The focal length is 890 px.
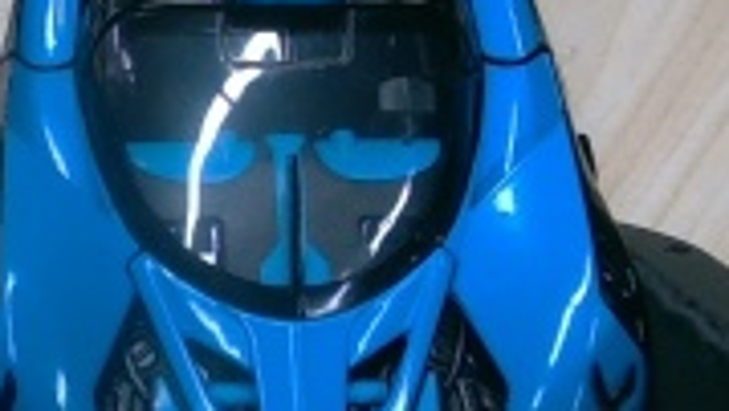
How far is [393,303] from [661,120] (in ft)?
0.243

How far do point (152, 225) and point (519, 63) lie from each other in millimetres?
42

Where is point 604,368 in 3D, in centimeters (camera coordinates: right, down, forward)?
(2.0, 1.4, 8.1)

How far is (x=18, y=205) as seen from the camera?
78 millimetres

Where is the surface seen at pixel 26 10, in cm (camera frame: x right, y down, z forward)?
(-3.6, -2.1, 9.0)

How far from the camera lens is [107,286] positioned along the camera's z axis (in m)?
0.076

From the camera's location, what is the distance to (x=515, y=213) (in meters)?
0.086

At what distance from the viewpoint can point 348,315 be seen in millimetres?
78

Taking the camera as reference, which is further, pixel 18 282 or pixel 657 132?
pixel 657 132

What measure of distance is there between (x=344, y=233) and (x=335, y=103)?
0.013 metres

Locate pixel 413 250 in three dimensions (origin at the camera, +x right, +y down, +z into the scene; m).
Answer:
(0.004, 0.004, 0.082)

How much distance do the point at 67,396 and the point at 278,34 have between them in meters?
0.039

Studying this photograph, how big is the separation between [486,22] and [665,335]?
0.037 m

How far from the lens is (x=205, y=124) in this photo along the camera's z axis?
0.270 feet

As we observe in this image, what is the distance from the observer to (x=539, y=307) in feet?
0.267

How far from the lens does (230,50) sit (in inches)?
3.31

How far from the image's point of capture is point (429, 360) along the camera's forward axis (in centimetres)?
7.8

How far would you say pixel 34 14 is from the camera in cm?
8.9

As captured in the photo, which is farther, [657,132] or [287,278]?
[657,132]
